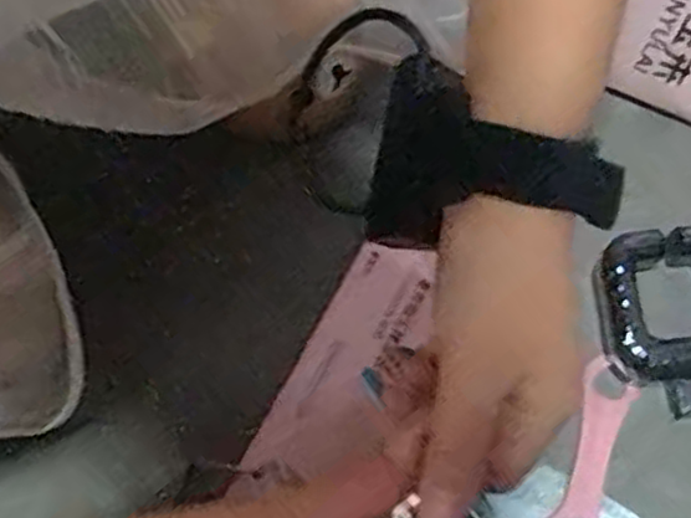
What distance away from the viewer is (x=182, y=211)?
17.17 inches

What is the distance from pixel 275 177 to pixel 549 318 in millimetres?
209

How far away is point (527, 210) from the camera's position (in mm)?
254

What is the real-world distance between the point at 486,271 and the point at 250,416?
0.683ft

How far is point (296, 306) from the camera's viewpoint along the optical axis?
0.448 m

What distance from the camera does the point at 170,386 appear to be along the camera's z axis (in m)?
0.433

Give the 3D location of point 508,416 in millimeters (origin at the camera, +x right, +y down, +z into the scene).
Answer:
(53, 51, 267)

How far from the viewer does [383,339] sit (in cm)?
44.0

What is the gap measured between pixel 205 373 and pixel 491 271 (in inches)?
8.49

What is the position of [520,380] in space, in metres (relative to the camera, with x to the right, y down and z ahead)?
(0.056, 0.039, 0.267)

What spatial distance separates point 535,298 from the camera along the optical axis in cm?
26.0

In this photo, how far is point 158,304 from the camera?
438mm

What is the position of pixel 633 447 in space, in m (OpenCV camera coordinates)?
(0.155, 0.102, 0.438)

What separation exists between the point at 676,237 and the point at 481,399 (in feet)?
0.726

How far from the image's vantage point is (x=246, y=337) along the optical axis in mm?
443

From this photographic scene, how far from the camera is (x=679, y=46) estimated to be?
17.21 inches
